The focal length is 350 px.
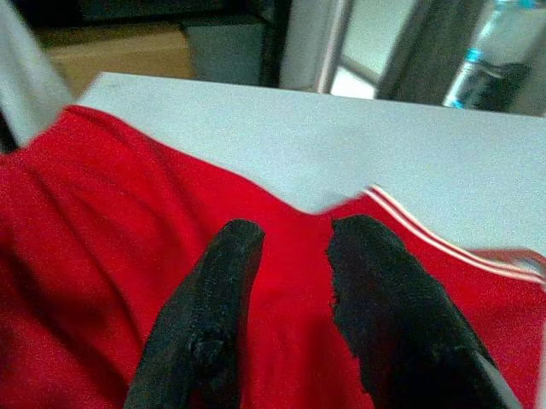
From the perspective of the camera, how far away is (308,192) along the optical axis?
243mm

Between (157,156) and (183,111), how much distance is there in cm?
7.9

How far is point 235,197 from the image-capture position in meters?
0.23

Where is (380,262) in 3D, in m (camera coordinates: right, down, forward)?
(0.023, 0.013, 0.073)

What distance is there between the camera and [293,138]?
0.30 metres

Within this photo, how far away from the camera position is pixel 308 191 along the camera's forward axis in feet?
0.80

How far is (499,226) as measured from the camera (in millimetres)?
245

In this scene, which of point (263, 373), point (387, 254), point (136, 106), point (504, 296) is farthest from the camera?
point (136, 106)

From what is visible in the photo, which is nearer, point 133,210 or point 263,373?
point 263,373

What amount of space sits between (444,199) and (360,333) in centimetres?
21.6

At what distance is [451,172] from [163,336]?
291mm

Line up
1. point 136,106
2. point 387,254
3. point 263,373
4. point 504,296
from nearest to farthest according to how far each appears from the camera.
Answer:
point 387,254 → point 263,373 → point 504,296 → point 136,106

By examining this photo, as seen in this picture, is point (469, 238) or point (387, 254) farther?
point (469, 238)

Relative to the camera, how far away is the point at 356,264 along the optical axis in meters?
0.08

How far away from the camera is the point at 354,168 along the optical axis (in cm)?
27.3

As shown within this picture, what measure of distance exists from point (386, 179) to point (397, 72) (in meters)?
1.03

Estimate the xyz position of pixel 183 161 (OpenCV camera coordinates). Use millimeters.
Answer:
(-63, -30, 245)

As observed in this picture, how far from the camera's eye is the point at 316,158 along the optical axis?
277 mm

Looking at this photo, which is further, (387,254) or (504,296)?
(504,296)

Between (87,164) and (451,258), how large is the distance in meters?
0.25

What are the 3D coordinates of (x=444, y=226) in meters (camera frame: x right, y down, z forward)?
(0.120, 0.016, 0.235)

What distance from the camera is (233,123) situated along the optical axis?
301mm

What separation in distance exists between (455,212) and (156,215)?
0.682ft
